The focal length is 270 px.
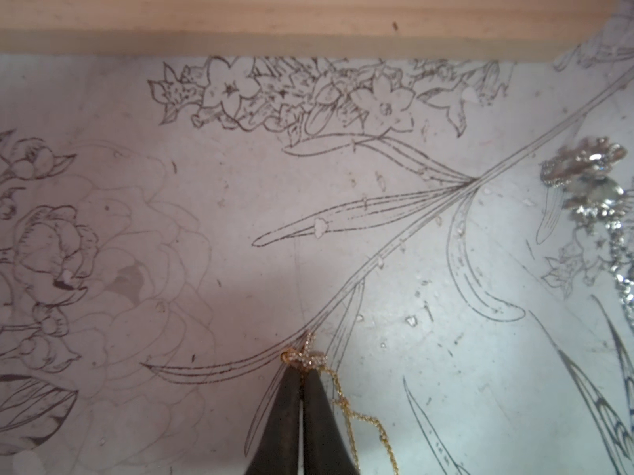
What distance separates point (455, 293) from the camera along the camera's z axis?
0.333 feet

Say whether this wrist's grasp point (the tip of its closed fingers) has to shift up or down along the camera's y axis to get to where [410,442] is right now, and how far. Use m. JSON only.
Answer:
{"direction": "down", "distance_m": 0.024}

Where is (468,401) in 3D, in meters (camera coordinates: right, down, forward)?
(0.057, 0.058, 0.105)

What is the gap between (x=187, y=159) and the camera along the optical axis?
8.8 cm

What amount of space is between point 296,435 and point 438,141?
9.8 cm

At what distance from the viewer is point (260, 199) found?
92mm

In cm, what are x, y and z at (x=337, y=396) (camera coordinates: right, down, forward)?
(0.7, 5.5, 9.9)

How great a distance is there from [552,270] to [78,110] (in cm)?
17.5

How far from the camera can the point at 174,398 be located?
9.4cm

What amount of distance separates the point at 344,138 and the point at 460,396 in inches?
3.93

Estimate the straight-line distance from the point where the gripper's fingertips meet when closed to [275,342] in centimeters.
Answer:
1.7

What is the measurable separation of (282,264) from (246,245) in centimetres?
1.4

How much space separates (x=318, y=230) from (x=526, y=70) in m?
0.092

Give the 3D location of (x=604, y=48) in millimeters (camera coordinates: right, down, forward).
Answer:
(104, -64, 101)

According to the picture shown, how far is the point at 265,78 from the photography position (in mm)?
89

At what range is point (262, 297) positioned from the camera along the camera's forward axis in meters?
0.094

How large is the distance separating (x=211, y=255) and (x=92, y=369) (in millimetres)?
56

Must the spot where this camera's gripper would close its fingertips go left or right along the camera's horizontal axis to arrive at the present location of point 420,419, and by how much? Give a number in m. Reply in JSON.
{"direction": "right", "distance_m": 0.044}

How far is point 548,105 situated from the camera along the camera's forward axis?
101 millimetres

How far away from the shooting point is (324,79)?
9.1 cm

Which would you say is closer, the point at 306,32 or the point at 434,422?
the point at 306,32

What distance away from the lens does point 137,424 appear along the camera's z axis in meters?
0.093

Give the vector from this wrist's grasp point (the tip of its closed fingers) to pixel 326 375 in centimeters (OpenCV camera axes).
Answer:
(0.8, -0.2, 0.3)
